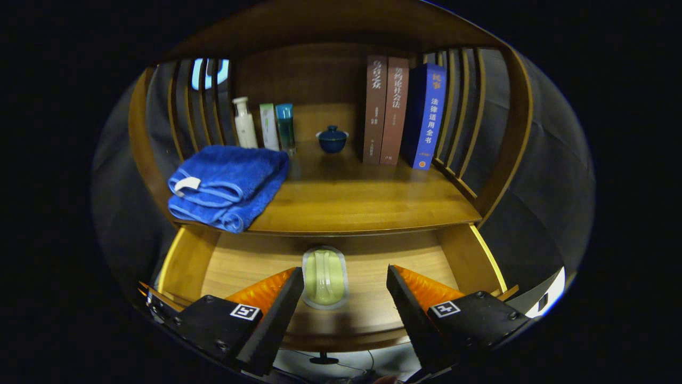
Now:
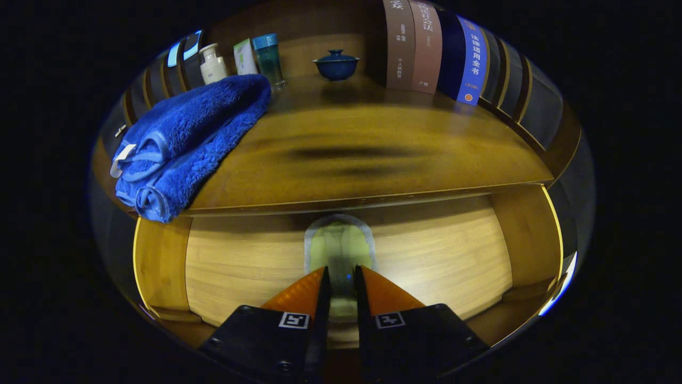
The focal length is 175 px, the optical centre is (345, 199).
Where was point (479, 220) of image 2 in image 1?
[427, 254]
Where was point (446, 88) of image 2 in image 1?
[406, 157]
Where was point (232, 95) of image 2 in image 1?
[270, 169]
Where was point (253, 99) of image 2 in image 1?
[279, 169]
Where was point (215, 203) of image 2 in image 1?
[264, 228]
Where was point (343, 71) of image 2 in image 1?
[336, 147]
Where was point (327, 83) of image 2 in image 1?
[324, 154]
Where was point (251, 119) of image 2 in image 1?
[279, 184]
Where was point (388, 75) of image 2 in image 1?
[364, 153]
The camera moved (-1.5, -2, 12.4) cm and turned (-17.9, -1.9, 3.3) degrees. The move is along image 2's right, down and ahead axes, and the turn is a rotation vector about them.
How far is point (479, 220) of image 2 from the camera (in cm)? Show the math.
In image 1: (427, 254)
Lens distortion: too large to triangulate
Depth ≈ 19.2 cm
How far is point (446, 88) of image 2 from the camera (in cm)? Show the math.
In image 1: (406, 157)
Lens distortion: too large to triangulate
Depth ≈ 18.3 cm
